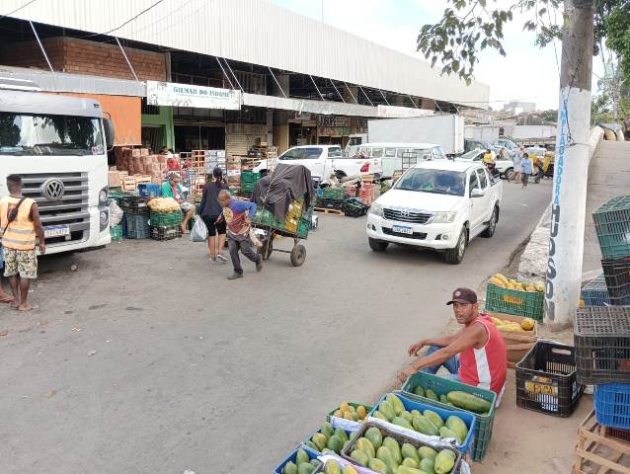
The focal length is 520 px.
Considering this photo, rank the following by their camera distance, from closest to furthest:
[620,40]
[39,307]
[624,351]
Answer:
1. [624,351]
2. [39,307]
3. [620,40]

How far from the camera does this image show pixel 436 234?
9.87 metres

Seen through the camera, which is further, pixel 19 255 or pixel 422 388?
pixel 19 255

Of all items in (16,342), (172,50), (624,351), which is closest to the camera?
(624,351)

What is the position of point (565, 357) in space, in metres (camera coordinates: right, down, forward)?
(2.45, 1.18, 5.09)

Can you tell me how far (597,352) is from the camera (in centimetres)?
330

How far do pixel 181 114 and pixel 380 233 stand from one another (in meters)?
15.3

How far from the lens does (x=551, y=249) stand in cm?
646

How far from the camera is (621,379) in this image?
10.6 ft

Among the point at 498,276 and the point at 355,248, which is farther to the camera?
the point at 355,248

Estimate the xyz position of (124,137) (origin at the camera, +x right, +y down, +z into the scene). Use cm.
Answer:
(-552, -288, 1508)

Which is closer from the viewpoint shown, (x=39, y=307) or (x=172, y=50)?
(x=39, y=307)

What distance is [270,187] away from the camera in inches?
379

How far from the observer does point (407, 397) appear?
3.88 metres

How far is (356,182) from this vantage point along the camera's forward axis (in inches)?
708

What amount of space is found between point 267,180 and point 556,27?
569cm

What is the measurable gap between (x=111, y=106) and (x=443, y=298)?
438 inches

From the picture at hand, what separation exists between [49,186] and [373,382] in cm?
597

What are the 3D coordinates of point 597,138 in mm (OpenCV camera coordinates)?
(16944, -5885, 31125)

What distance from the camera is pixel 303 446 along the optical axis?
3.26 meters

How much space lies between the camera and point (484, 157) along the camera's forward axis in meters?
28.6

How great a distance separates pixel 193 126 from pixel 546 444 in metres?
22.5

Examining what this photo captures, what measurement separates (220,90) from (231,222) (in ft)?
39.2
